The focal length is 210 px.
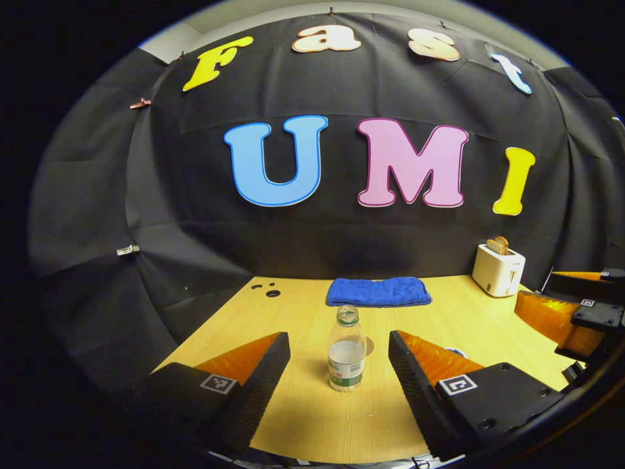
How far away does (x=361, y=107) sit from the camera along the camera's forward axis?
1.547 ft

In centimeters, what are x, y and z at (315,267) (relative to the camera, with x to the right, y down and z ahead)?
(0.9, 12.4, 71.0)

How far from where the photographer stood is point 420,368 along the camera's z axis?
80 millimetres

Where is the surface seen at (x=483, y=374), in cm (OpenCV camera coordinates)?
(7.3, 7.3, 5.0)

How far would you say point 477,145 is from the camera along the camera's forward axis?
45.0 centimetres

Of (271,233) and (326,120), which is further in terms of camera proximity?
(271,233)

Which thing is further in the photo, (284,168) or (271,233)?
(271,233)

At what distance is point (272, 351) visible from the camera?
11.3 centimetres

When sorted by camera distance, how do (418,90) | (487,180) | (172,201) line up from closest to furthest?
1. (418,90)
2. (487,180)
3. (172,201)

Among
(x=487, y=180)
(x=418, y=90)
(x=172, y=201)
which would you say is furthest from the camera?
(x=172, y=201)

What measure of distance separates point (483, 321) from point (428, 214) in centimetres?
40.8

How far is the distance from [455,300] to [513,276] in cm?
23.3

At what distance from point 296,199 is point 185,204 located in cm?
41.4

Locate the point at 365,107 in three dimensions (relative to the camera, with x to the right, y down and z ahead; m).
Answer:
(0.126, -0.396, 0.469)

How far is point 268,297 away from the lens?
655 mm

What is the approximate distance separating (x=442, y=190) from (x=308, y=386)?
0.662 m

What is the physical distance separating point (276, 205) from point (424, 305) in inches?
21.96

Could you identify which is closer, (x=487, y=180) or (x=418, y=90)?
(x=418, y=90)

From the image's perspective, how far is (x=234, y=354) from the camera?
10.7 cm

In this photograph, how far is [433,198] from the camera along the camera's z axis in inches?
21.66

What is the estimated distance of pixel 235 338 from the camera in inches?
17.63

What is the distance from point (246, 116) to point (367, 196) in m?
0.455

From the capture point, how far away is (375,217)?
607mm
